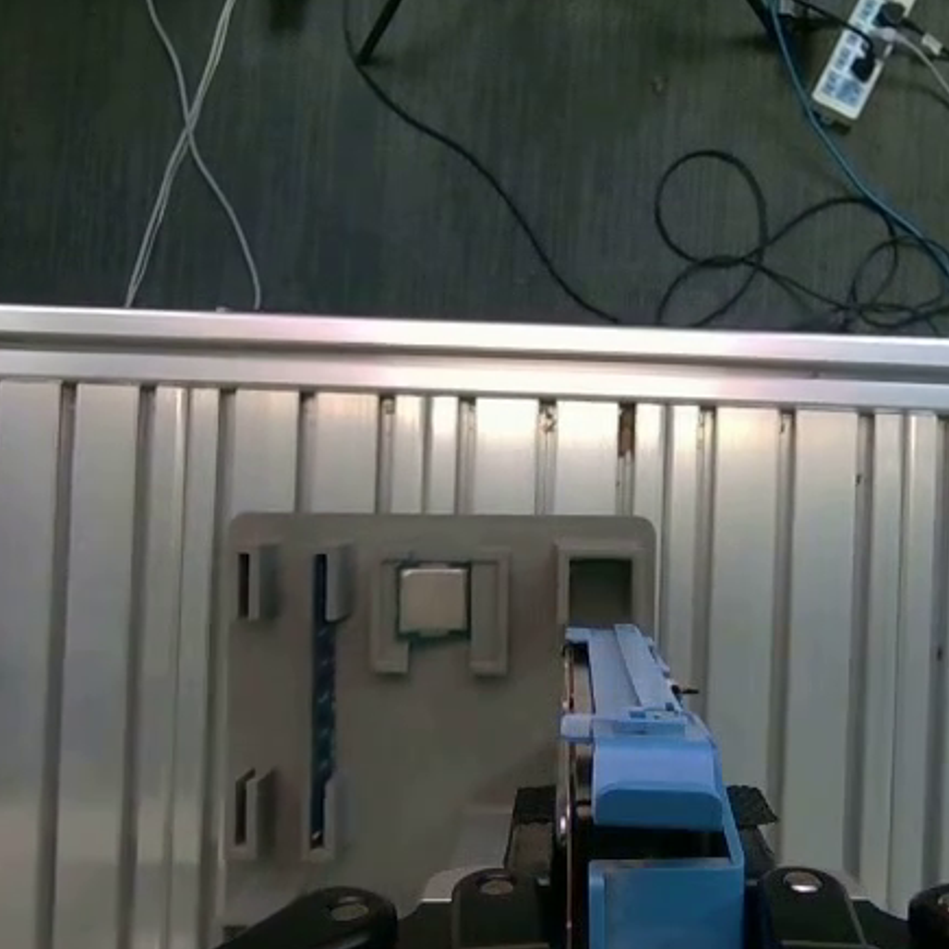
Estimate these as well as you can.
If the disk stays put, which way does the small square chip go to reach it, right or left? Right.
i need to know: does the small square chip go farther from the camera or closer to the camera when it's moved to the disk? Closer.
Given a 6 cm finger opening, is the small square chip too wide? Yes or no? No.
